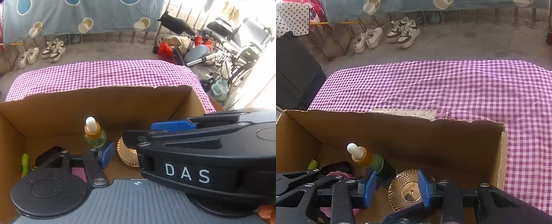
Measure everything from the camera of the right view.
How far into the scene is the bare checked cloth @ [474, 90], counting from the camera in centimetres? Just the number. 29.3
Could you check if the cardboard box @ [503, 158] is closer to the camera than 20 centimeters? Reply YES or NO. YES
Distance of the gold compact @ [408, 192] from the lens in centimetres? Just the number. 18.6
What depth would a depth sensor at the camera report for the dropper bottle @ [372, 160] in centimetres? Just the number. 19.5
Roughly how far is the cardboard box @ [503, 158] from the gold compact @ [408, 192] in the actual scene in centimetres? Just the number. 11.0
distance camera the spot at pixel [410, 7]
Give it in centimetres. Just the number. 123.1
